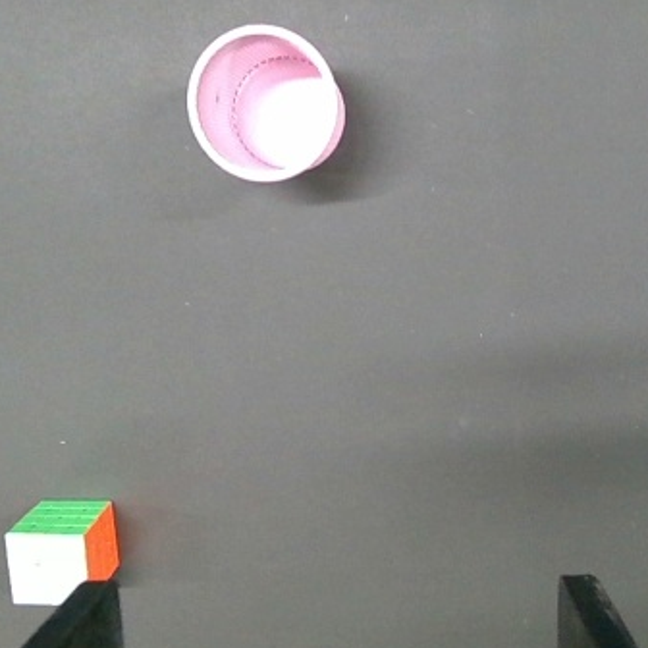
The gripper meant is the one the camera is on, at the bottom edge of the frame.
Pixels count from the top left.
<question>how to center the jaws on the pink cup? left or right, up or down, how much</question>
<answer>80 millimetres to the left / 200 millimetres up</answer>
